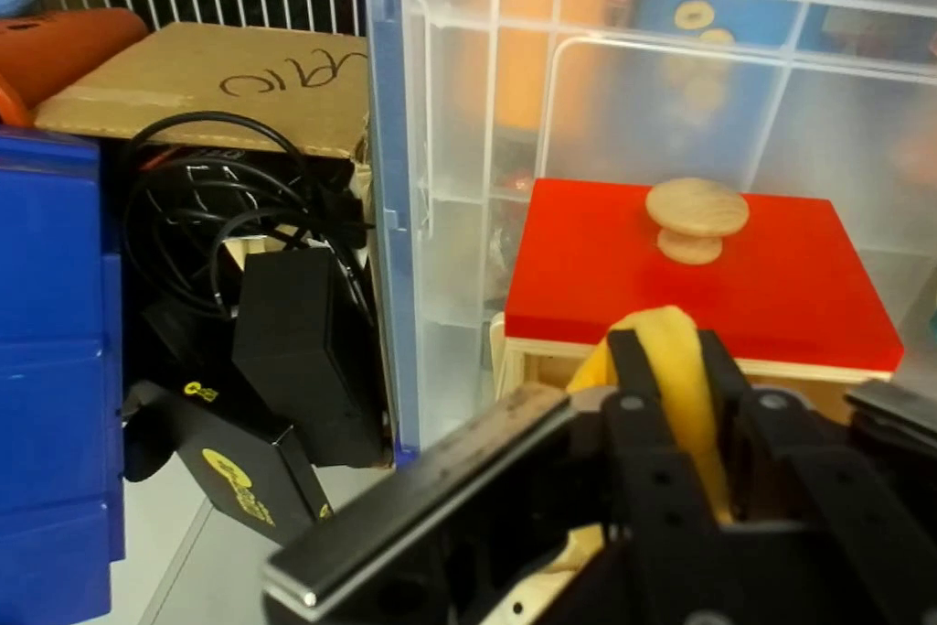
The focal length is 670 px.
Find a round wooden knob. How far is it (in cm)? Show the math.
Pixel: (697, 208)
Opposite edges: (662, 229), (747, 204)
Size in pixels = sqrt((747 - 662)^2 + (229 - 204)^2) = 89 px
Actual size ≈ 2.9 cm
Distance = focal length * actual size / size in pixels = 670 * 2.9 / 89 = 21.8 cm
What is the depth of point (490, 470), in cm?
10.4
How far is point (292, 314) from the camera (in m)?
0.433
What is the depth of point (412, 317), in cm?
33.8
